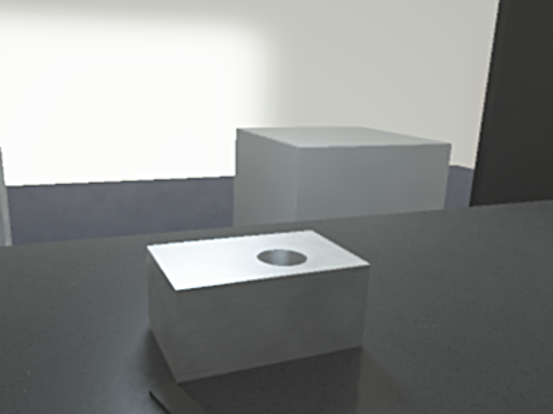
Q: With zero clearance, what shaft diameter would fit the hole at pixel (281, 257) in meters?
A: 0.040
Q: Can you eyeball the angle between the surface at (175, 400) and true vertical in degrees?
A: 90
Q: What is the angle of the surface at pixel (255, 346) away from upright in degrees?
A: 0
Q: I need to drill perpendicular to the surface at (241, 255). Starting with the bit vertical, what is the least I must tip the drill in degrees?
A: 0
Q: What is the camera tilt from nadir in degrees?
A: 76
